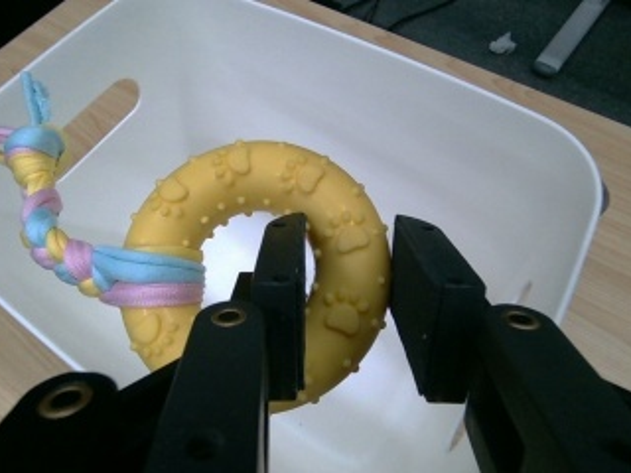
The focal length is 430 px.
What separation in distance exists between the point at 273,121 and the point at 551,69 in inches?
48.63

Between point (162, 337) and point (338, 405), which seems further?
point (338, 405)

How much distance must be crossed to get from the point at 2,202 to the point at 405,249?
0.750ft

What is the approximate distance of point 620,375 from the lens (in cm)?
27.1

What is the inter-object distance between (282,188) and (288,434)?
0.678 feet

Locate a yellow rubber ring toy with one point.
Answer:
(196, 188)

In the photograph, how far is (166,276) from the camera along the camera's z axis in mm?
96

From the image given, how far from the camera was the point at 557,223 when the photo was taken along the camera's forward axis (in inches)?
7.49

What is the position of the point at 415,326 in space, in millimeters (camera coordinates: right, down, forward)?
(20, 18, 85)

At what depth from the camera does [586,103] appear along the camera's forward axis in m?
1.207

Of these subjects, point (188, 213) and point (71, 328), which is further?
point (71, 328)

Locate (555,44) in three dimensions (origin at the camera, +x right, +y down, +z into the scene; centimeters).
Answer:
(70.5, -56.6, 125.2)

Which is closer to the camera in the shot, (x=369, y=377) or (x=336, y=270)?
(x=336, y=270)

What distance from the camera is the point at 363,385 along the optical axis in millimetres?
274

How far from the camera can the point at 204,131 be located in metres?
0.328

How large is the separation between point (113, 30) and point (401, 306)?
0.759ft

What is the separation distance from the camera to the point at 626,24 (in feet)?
4.391

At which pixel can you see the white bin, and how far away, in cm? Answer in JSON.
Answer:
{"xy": [450, 119], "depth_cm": 21.0}

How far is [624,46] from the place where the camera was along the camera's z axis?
4.251 feet
